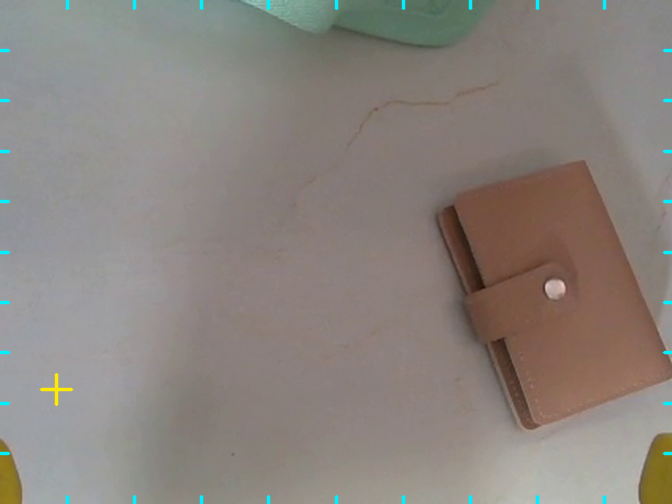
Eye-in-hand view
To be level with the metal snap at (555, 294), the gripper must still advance 158 millimetres.
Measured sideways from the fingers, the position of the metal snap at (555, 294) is 98 millimetres right.
